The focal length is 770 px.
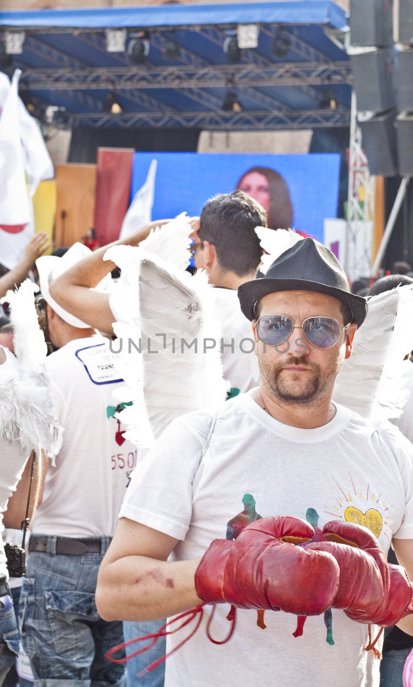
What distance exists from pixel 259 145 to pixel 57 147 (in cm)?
431

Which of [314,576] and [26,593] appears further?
[26,593]

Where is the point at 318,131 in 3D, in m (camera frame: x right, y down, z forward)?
(2.01, -3.82, 13.78)

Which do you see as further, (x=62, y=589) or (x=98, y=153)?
(x=98, y=153)

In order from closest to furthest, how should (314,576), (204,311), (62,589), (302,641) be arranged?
(314,576) < (302,641) < (204,311) < (62,589)

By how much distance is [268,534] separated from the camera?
1.44 metres

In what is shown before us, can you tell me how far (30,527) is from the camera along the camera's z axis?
2.78 m

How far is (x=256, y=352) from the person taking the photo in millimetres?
1858

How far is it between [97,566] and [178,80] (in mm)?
11426

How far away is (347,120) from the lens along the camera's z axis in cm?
1368

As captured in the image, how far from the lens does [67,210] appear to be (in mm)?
13266

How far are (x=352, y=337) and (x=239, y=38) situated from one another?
9.76 metres

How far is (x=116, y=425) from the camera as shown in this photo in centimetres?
284

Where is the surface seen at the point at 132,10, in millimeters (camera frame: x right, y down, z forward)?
(-1048, -4732, 10898)

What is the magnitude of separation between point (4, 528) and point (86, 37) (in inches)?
422

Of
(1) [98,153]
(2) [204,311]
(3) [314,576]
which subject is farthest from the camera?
(1) [98,153]

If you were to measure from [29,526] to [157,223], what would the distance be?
1190 millimetres

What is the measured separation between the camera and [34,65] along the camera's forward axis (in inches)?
509

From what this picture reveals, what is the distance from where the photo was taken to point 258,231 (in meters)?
2.25

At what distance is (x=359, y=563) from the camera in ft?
4.74

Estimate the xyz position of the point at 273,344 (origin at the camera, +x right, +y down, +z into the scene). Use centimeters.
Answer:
(16, 0, 177)

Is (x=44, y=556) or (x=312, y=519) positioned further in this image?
(x=44, y=556)

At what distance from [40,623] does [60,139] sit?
14095 millimetres
